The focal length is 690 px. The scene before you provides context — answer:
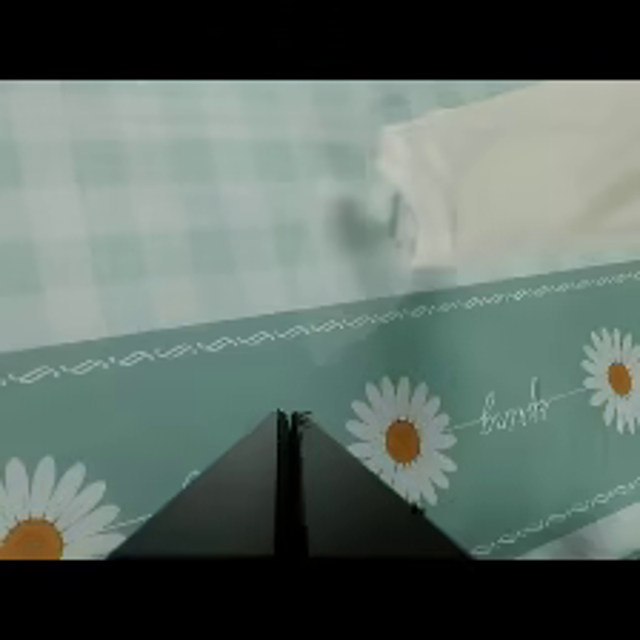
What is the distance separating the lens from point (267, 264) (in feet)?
1.882

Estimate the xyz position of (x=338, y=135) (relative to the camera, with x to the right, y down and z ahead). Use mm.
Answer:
(38, -183, 642)

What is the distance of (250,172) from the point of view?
23.09 inches

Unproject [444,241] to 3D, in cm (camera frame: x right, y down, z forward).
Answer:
(14.3, -8.8, 67.3)

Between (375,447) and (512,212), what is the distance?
12.33 inches

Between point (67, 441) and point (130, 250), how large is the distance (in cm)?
14.9

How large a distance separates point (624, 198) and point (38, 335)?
2.270 feet

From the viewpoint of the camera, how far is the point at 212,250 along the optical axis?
0.552 meters

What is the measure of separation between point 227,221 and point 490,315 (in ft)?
0.931

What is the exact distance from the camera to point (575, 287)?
0.750m

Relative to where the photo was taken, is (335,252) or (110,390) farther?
(335,252)

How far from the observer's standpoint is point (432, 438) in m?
0.613

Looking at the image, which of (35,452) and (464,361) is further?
(464,361)

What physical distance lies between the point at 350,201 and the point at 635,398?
39.7 cm

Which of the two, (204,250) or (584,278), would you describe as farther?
(584,278)

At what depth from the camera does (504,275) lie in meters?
0.702

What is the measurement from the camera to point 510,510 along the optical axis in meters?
0.636

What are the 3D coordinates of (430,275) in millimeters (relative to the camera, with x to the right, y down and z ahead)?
(126, -53, 655)

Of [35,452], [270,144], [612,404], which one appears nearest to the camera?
[35,452]

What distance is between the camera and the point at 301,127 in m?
0.624

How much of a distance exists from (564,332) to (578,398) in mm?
70

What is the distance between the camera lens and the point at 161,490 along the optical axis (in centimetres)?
49.0

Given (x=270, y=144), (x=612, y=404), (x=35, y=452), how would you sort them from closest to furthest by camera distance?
(x=35, y=452), (x=270, y=144), (x=612, y=404)
